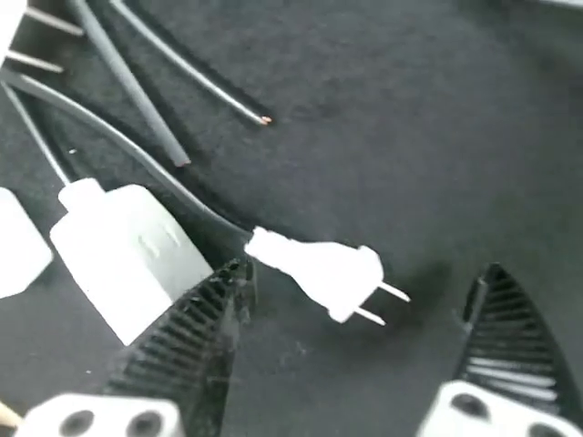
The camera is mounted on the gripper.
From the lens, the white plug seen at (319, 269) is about 14.1 centimetres away.
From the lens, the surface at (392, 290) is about 14.7 centimetres away.
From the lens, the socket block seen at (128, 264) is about 11.3 centimetres away.
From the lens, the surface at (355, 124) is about 12.1 centimetres away.
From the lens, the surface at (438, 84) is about 11.5 centimetres away.
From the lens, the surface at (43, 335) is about 16.2 centimetres away.
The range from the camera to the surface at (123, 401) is 7.6 centimetres.
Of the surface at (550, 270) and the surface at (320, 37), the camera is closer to the surface at (320, 37).
